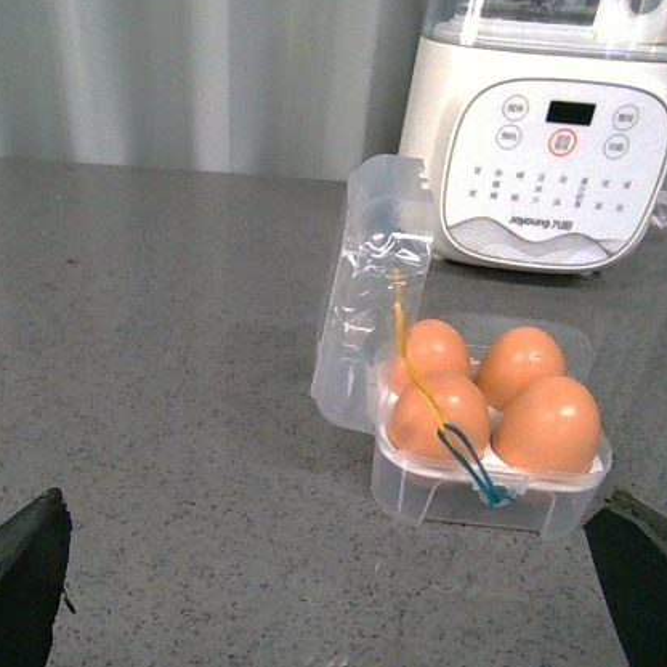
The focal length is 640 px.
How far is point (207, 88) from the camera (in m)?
0.726
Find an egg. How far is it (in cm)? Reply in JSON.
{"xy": [549, 430], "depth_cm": 26.5}
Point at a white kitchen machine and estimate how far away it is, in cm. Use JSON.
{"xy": [552, 90], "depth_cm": 44.1}
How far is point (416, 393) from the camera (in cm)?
27.8
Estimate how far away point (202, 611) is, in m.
0.246
